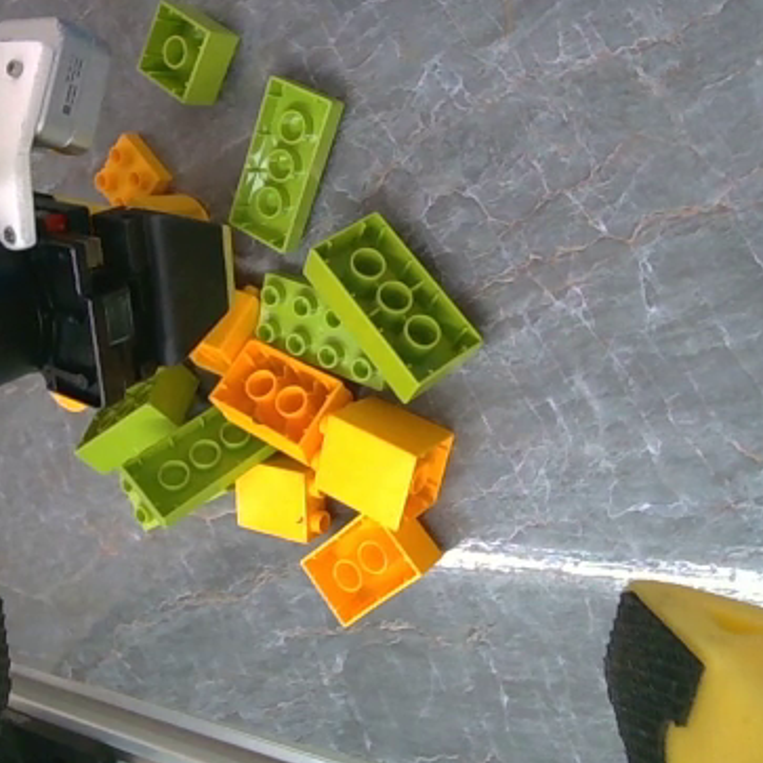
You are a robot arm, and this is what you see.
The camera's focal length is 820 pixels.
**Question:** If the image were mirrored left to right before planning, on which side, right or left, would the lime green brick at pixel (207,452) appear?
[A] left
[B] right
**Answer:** B

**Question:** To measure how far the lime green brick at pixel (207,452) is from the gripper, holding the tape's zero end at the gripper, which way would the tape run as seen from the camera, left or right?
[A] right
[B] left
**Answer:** B

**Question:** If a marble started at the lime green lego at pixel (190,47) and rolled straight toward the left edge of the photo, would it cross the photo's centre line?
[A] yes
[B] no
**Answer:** B

